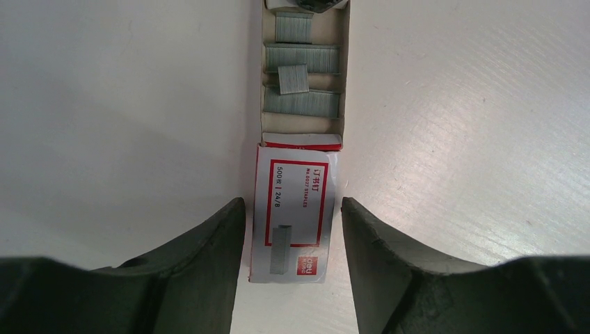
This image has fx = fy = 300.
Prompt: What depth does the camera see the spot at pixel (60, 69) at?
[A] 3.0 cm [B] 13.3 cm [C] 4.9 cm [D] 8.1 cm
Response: B

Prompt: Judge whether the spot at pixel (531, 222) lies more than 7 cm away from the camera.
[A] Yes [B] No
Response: A

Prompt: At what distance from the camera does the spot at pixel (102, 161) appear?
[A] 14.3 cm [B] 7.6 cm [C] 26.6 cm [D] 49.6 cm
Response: A

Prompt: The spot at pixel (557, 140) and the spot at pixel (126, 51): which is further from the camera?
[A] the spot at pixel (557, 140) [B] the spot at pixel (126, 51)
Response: A

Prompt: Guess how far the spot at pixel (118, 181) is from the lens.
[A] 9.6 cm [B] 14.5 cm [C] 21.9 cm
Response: B

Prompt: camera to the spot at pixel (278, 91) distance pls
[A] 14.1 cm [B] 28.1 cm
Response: A

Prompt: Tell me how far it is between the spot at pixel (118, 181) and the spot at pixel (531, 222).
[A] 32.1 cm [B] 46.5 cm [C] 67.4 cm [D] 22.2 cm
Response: D

